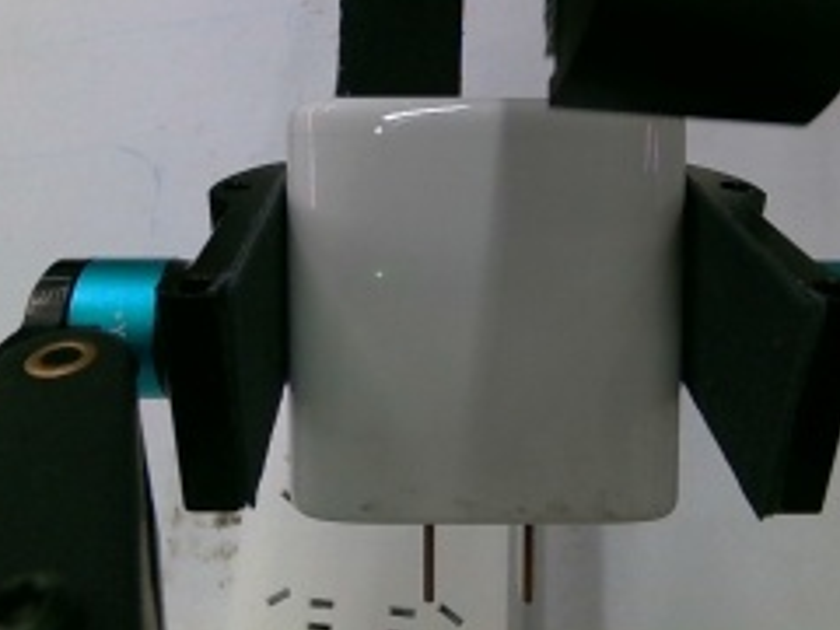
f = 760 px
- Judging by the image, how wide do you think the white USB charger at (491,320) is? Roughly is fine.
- About 2 inches.
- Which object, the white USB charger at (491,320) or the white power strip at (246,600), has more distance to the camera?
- The white power strip.
